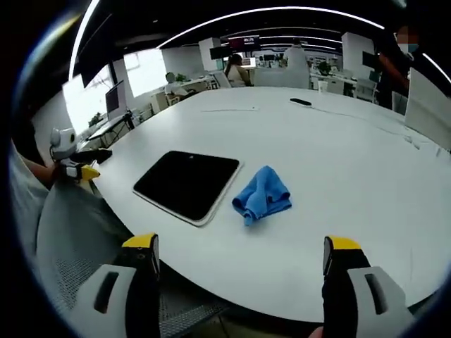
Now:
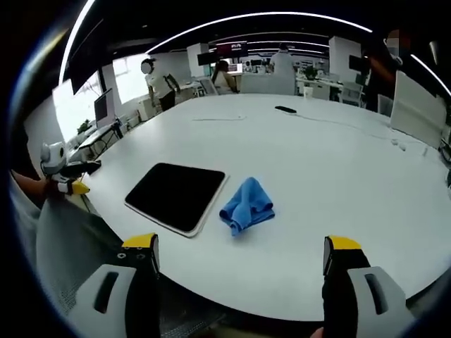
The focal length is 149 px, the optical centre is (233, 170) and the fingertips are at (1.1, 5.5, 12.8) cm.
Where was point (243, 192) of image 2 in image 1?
[258, 180]
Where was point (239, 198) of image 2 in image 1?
[254, 187]
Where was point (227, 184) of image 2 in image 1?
[240, 172]
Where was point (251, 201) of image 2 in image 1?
[267, 190]
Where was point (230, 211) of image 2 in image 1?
[244, 200]
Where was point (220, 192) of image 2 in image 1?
[233, 180]
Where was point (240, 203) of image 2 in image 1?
[255, 192]
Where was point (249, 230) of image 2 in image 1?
[264, 220]
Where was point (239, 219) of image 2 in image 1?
[254, 208]
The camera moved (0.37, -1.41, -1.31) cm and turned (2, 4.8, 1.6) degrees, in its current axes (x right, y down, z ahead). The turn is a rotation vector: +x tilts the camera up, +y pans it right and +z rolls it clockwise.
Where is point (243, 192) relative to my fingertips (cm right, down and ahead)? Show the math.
In image 1: (258, 180)
Lens distortion: small
Corrected for the turn = (258, 180) rotated by (-2, -4.8, -1.6) degrees = (246, 185)
Disparity in y = 185 - 192 = -7 px, too small to triangulate
Depth by eye ~ 25.5 cm
Right of the camera = (x - centre x) * depth / focal length = (243 - 233) * 25.5 / 149 = 1.7 cm
Down from the camera = (y - centre y) * depth / focal length = (192 - 170) * 25.5 / 149 = 3.8 cm
Offset = (right, down, depth) - fingertips = (1.7, 3.8, 25.5) - (1.1, 5.5, 12.8) = (0.6, -1.7, 12.7) cm
Would closing now pinch that exact spot? no
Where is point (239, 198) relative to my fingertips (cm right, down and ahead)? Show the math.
In image 1: (254, 187)
Lens distortion: small
Corrected for the turn = (254, 187) rotated by (-2, -4.8, -1.6) degrees = (242, 192)
Disparity in y = 192 - 198 = -6 px, too small to triangulate
Depth by eye ~ 25.1 cm
Right of the camera ~ 1.0 cm
Down from the camera ~ 4.9 cm
Offset = (right, down, depth) - fingertips = (1.0, 4.9, 25.1) - (1.1, 5.5, 12.8) = (-0.1, -0.6, 12.3) cm
Would closing now pinch that exact spot? no
